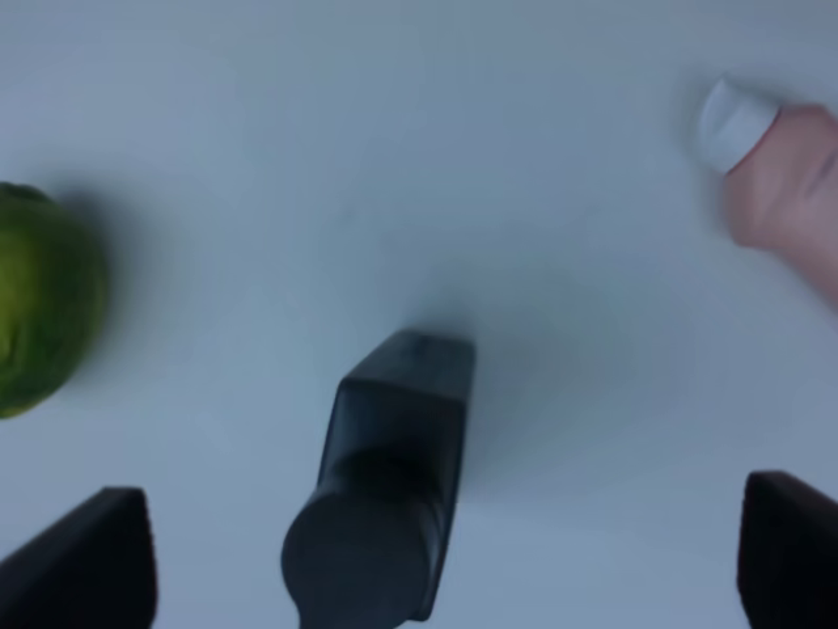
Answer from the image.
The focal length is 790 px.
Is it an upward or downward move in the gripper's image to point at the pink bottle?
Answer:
Up
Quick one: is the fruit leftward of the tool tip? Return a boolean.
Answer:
True
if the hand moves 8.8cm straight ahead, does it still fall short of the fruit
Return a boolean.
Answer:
True
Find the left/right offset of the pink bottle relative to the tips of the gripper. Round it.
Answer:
11cm to the right
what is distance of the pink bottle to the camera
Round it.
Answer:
26cm
